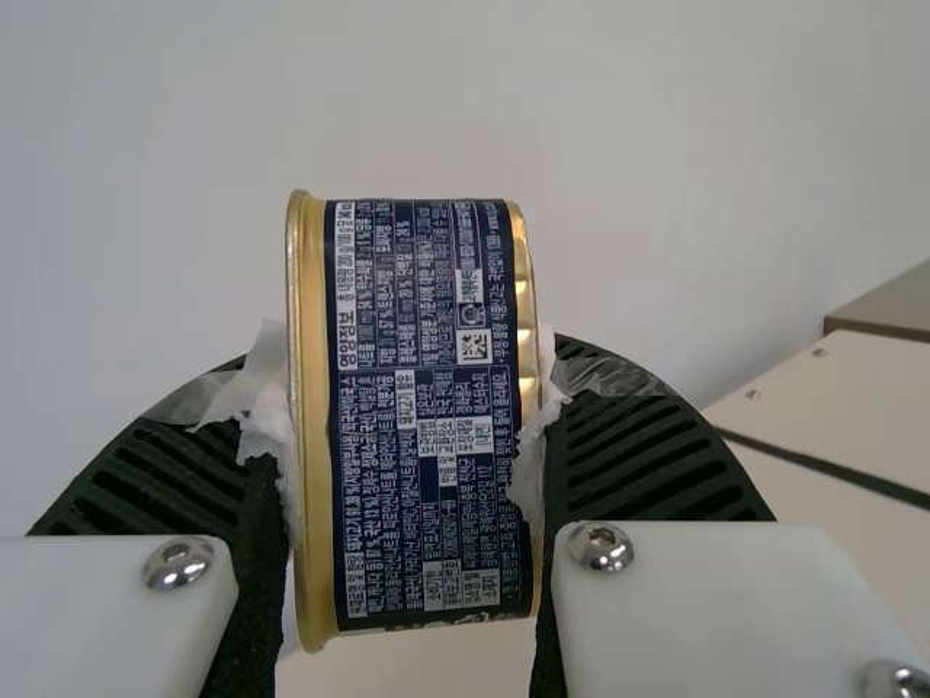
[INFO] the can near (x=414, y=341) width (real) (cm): 4.1
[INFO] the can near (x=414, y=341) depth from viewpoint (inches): 4.0
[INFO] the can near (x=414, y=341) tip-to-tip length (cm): 7.6
